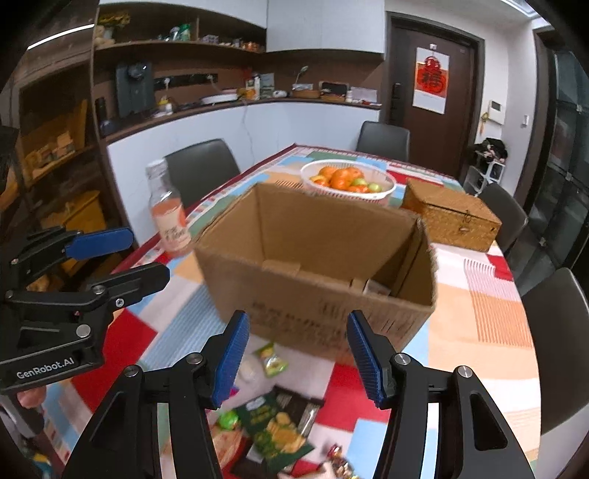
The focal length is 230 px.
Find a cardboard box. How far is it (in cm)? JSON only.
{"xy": [285, 257], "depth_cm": 37.5}
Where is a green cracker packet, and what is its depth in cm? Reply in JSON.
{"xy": [275, 434], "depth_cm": 17.2}
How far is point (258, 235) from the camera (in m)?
0.356
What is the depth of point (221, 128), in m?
1.206
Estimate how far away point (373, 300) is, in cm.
16.0
